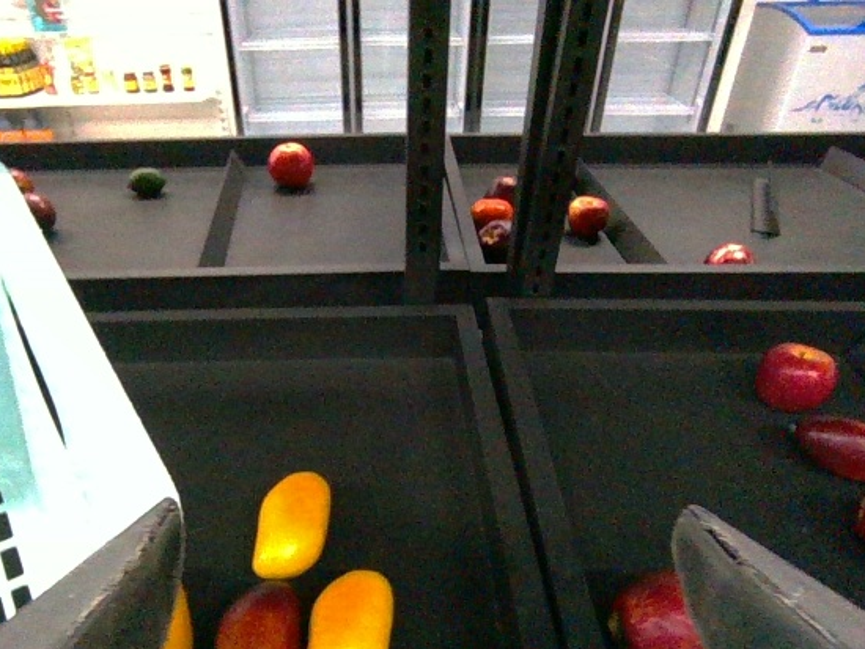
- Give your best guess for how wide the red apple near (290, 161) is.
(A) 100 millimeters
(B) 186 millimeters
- A
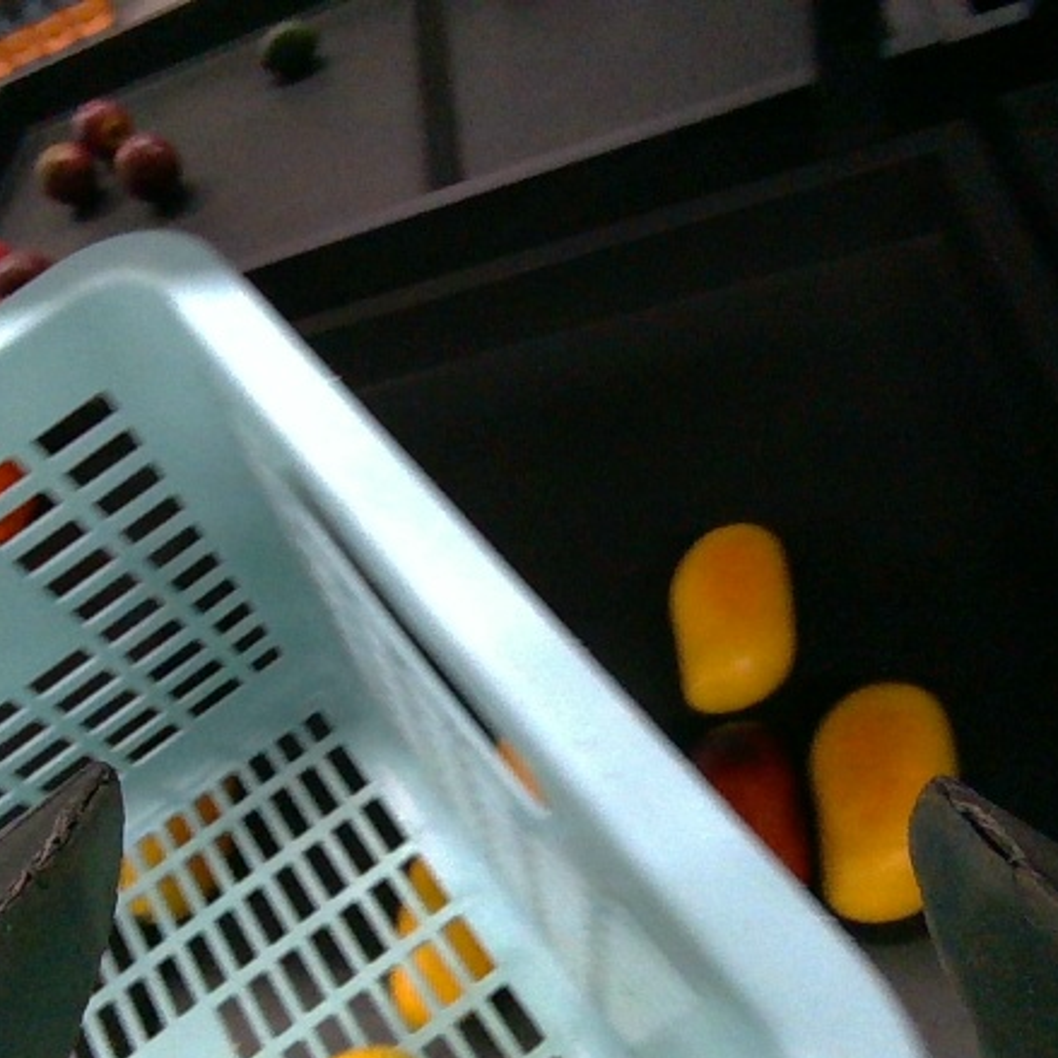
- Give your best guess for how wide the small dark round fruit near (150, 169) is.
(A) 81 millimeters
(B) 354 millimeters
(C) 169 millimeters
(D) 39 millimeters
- A
